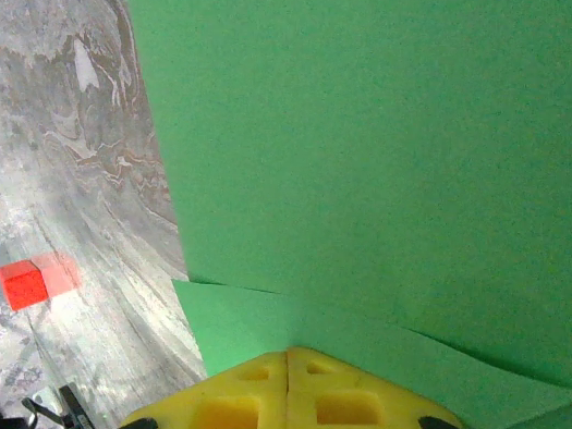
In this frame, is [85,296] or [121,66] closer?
[121,66]

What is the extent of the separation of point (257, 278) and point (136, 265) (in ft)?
0.277

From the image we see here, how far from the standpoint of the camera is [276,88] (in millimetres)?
75

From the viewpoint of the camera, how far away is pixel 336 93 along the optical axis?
0.214ft

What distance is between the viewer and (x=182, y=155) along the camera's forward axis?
107 millimetres

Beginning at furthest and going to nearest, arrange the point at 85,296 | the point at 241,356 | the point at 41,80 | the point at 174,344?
1. the point at 85,296
2. the point at 41,80
3. the point at 174,344
4. the point at 241,356

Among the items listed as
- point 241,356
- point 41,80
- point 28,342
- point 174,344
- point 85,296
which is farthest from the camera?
point 28,342

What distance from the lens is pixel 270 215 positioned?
8.7cm

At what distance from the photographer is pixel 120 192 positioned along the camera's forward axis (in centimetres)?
15.5

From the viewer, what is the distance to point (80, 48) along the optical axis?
145 mm

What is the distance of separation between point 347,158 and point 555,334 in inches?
1.43

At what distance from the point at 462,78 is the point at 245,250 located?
6.1cm

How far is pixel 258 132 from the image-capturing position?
82 mm

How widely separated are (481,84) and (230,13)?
4.9 centimetres

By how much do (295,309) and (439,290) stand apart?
0.036m

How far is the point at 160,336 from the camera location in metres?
0.167

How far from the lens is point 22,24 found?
0.639 ft

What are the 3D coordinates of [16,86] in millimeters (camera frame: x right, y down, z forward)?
(-155, -74, 242)

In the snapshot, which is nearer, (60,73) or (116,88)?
(116,88)

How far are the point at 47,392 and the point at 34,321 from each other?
99 mm

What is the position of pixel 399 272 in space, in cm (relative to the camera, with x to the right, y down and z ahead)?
(1.8, 0.9, 6.6)

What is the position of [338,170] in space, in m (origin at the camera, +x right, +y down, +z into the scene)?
(0.009, -0.007, 0.070)
